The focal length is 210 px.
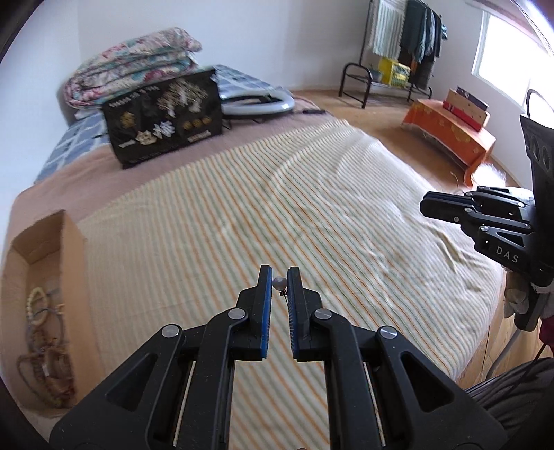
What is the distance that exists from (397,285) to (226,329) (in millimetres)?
230

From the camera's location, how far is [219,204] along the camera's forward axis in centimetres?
28.6

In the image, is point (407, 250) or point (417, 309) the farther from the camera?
point (407, 250)

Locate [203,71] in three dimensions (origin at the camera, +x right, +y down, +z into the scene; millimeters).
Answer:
(-140, -278, 318)

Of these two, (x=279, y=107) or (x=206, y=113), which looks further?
(x=279, y=107)

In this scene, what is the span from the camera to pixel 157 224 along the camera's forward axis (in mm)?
255

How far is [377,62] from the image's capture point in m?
1.581

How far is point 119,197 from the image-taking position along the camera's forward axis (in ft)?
0.939

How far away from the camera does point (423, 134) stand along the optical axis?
1303 millimetres

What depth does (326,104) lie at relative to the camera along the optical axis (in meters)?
1.549

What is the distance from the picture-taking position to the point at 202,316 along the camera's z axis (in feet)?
0.612

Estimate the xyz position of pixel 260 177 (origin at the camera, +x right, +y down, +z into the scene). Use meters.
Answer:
(-0.026, -0.063, 0.327)

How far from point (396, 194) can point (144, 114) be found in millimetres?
478

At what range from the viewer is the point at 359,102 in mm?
1712

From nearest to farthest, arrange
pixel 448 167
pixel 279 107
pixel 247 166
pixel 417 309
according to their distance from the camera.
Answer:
pixel 417 309
pixel 247 166
pixel 279 107
pixel 448 167

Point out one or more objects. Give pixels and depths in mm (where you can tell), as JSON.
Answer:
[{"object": "clothes rack", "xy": [405, 45]}, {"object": "small pearl bead", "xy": [279, 283], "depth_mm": 115}, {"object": "open cardboard box", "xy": [45, 277]}, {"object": "striped blanket", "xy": [277, 215], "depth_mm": 280}, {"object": "orange-covered bench", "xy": [450, 132], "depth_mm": 1049}]

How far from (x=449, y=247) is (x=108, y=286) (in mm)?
487

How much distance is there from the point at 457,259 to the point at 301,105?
21.91 inches
